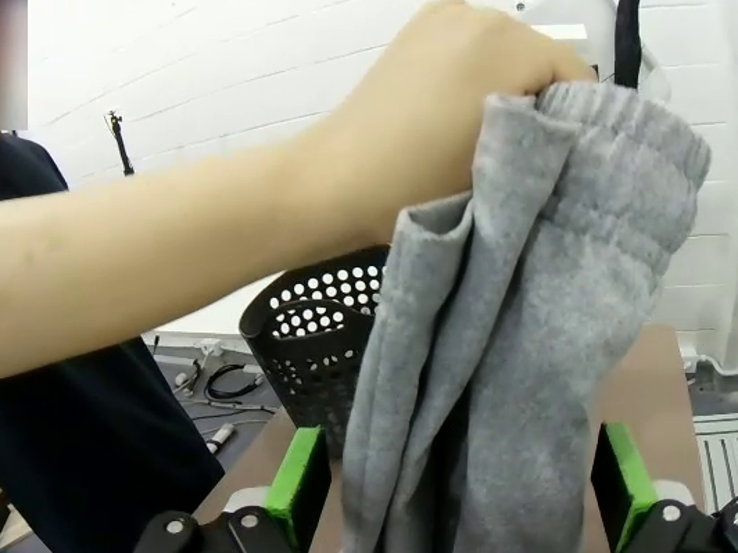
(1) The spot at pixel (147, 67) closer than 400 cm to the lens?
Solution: Yes
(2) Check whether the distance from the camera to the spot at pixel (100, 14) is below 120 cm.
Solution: No
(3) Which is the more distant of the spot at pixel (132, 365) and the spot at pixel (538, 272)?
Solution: The spot at pixel (132, 365)
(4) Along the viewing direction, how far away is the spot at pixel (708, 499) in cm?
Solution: About 52.9 cm
